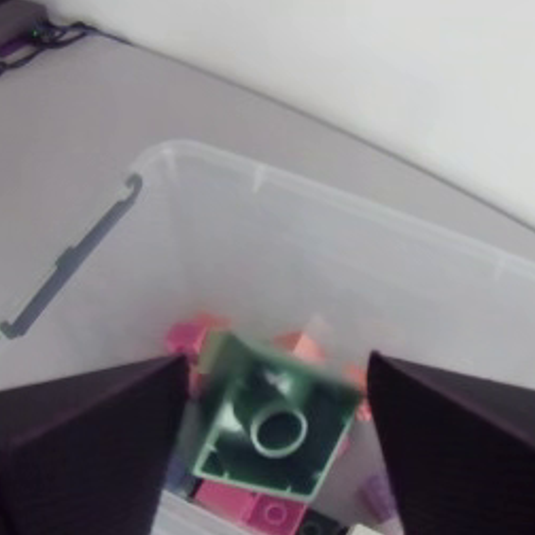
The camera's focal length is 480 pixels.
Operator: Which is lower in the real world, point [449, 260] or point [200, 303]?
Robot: point [200, 303]
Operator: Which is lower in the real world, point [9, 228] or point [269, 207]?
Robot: point [9, 228]
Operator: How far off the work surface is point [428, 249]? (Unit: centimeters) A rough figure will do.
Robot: 17
